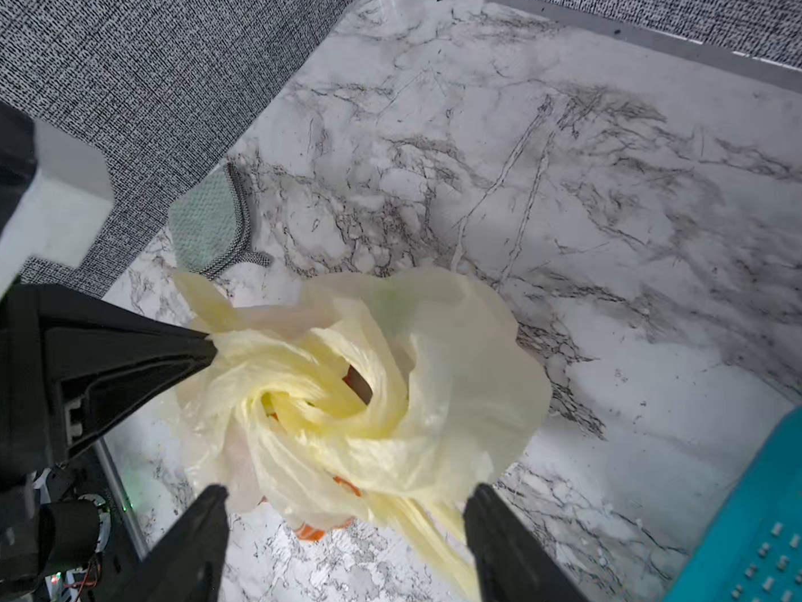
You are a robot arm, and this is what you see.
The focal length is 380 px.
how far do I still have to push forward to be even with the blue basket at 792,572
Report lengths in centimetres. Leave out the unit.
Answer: 8.1
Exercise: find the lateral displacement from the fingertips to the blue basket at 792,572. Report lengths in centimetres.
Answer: right by 27.9
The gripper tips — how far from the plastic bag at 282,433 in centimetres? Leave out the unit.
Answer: 10.9
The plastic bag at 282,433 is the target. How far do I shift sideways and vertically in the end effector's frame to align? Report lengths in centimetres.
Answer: left by 3.5; down by 6.0
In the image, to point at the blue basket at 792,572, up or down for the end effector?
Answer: down
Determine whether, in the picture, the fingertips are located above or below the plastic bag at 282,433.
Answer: below
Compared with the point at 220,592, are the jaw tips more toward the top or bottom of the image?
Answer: top
